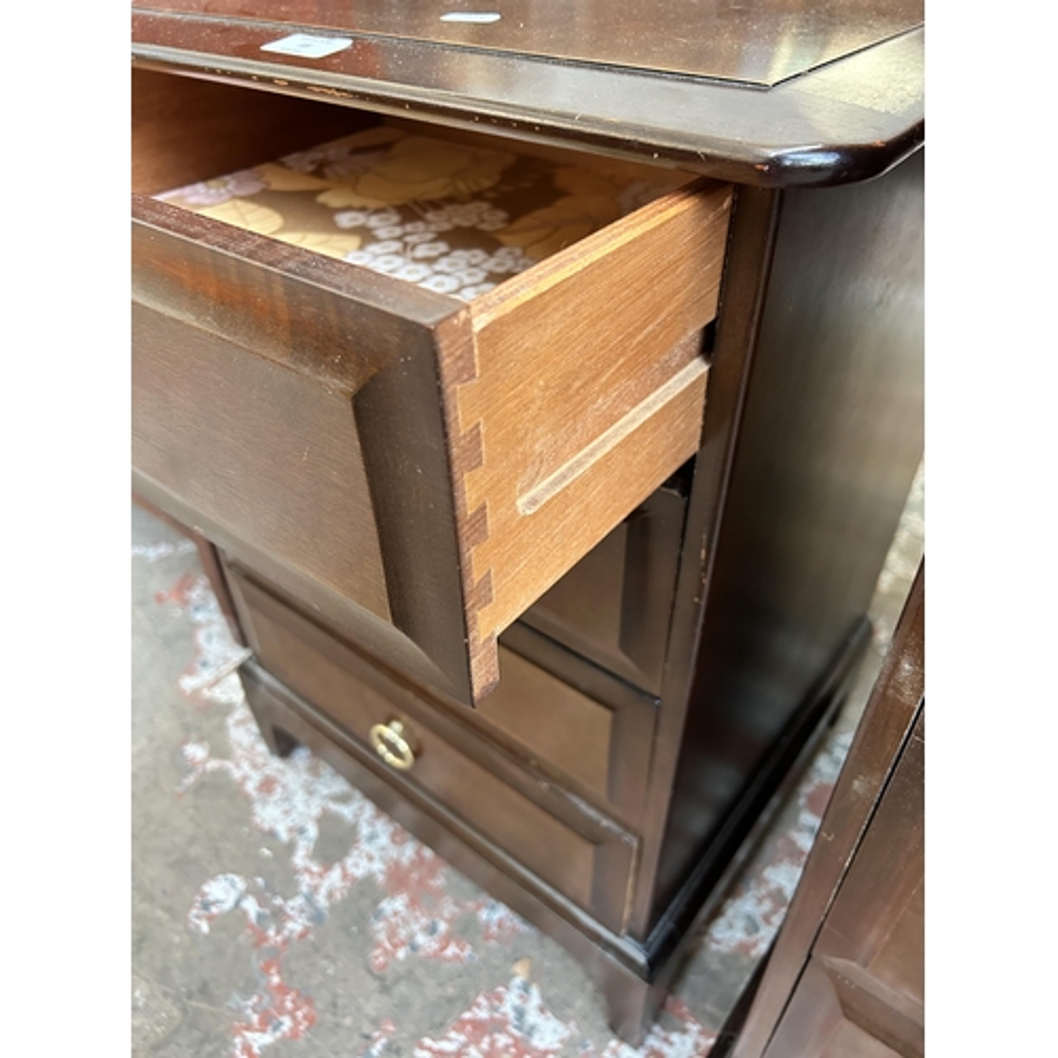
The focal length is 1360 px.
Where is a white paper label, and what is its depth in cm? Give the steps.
Location: (307, 45)
Endpoints: (261, 47), (352, 43)
Apparent size = √((352 − 261)² + (47 − 43)²) = 91 px
Real size ≈ 6.1 cm
Distance = focal length × real size ÷ apparent size = 1360 × 6.1 ÷ 91 = 91.2 cm
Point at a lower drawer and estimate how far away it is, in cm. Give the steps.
Location: (445, 758)
Endpoints: (229, 576), (627, 894)
Apparent size = √((627 − 229)² + (894 − 576)²) = 509 px
Real size ≈ 48.8 cm
Distance = focal length × real size ÷ apparent size = 1360 × 48.8 ÷ 509 = 130.4 cm
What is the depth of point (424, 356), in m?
0.662
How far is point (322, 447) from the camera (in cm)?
74.0
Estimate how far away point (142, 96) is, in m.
1.062
